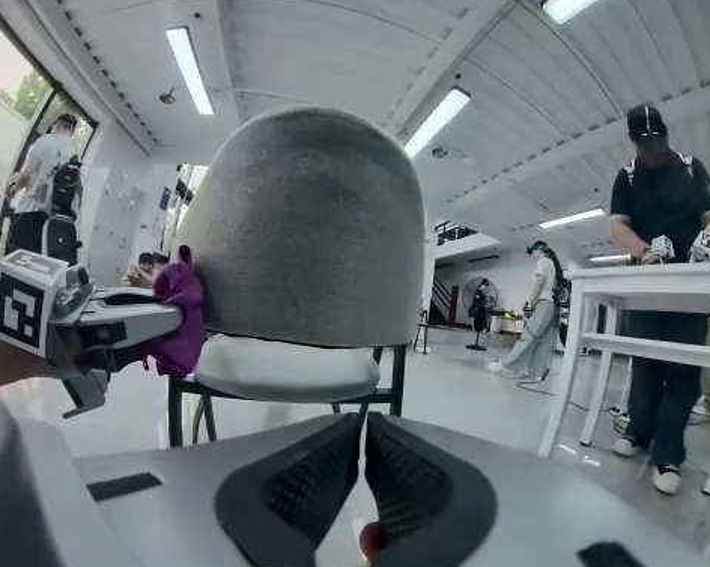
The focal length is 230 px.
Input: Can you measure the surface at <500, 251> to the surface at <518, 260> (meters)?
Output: about 0.62 m
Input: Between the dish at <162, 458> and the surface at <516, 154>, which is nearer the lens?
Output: This photo doesn't show any dish.
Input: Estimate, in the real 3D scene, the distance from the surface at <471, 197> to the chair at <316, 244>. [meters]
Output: about 4.52 m
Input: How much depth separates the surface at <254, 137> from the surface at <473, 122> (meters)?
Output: about 2.06 m
